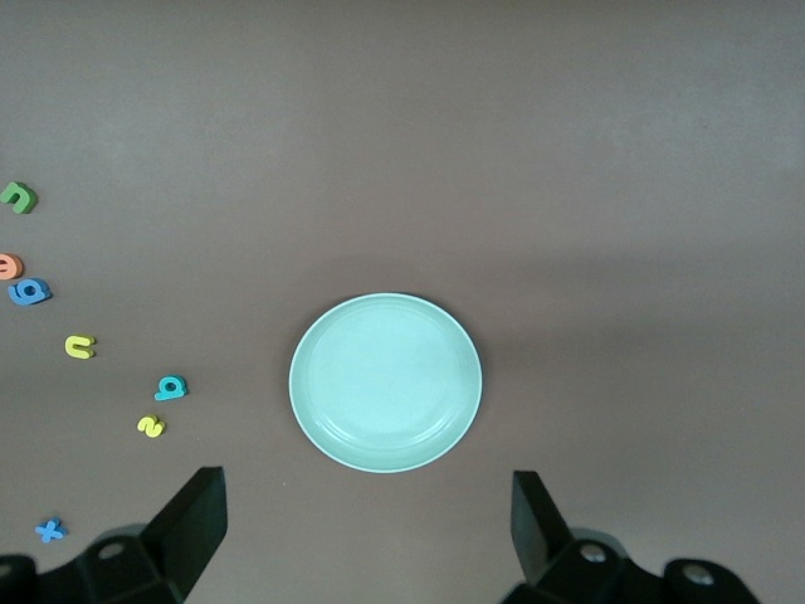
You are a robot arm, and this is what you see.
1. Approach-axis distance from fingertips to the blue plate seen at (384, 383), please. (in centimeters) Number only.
35.3
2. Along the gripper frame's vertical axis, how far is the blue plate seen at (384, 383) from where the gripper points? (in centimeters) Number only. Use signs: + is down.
6.6
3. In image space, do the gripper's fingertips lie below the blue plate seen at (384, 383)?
yes
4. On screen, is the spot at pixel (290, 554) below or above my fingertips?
below
